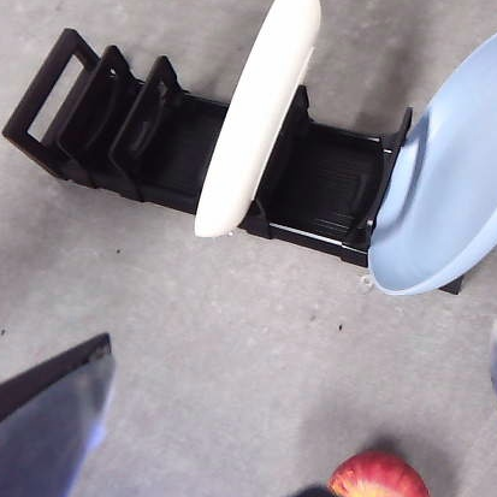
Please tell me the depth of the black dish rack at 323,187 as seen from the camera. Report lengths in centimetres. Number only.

47.4

